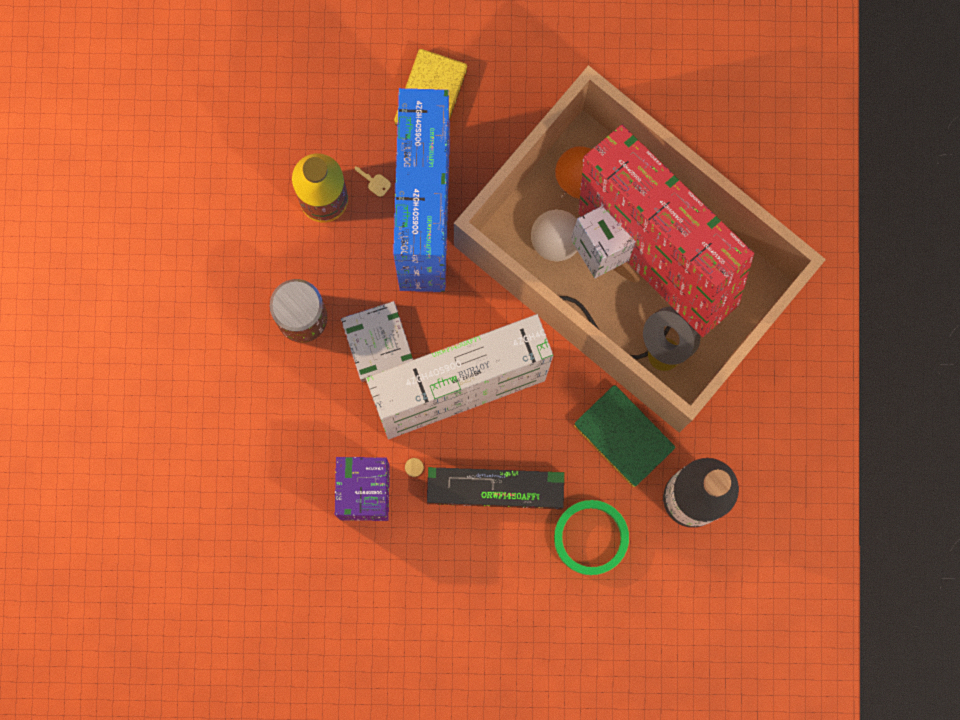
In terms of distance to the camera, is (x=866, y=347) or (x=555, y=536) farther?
(x=866, y=347)

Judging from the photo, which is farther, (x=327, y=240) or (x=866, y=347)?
(x=866, y=347)

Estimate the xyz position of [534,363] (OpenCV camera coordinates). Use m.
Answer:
(0.065, 0.004, 2.753)

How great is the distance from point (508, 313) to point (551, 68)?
331 mm

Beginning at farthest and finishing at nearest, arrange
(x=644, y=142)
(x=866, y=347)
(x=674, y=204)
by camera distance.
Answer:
(x=866, y=347) > (x=644, y=142) > (x=674, y=204)

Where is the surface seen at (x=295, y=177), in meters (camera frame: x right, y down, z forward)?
(-0.230, -0.227, 2.899)

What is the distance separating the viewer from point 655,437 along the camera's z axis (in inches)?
117.49

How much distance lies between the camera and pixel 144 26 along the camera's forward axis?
10.065 ft

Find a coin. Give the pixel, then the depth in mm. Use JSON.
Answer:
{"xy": [414, 467], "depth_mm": 2999}

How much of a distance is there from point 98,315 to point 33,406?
144mm

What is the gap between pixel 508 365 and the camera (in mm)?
2739

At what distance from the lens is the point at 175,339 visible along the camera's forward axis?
3018mm

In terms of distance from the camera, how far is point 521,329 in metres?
2.744

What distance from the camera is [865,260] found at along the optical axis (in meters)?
3.735

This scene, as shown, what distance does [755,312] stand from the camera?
302.6cm

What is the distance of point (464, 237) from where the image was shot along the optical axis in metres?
2.906

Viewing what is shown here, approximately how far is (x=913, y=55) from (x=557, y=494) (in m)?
1.215

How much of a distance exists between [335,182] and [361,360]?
0.796 ft
